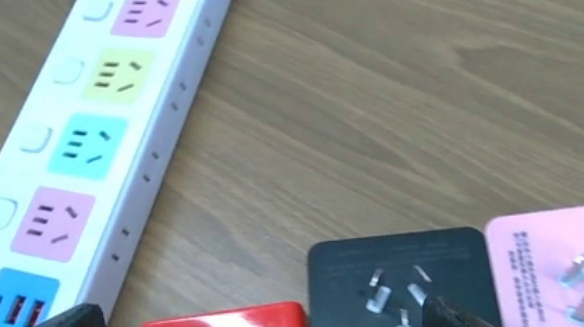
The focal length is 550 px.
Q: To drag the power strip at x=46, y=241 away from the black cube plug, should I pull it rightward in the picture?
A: no
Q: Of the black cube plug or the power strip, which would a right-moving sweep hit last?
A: the black cube plug
